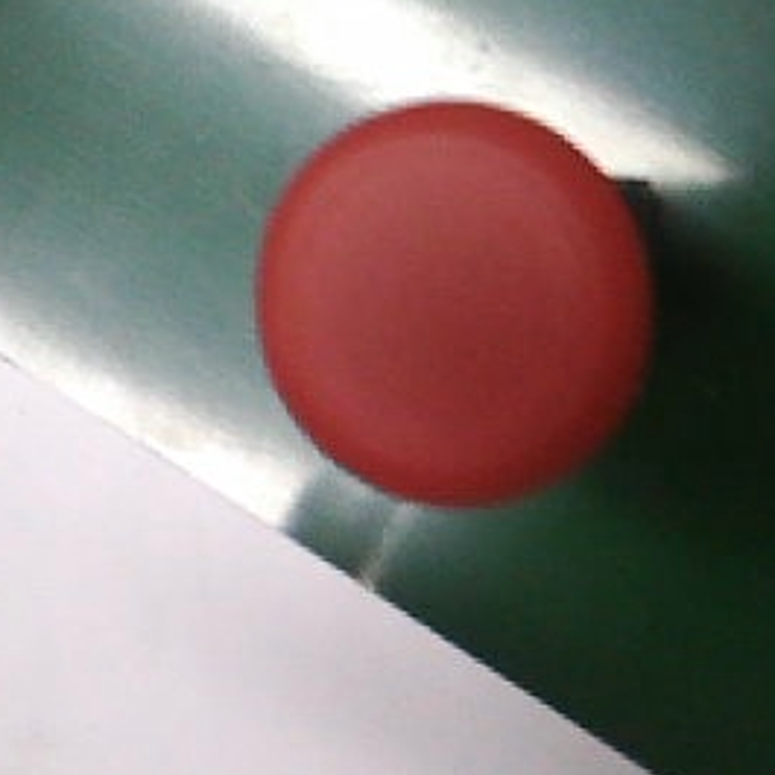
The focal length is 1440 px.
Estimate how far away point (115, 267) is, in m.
0.223
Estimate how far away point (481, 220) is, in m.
0.124
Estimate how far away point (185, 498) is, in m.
0.296
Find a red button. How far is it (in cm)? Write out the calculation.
Position in the image: (451, 258)
Endpoints: (454, 103), (454, 504)
Size in pixels = 504 - 103 = 401 px
Physical size ~ 3.5 cm
Depth = focal length * physical size / size in pixels = 1440 * 3.5 / 401 = 12.6 cm
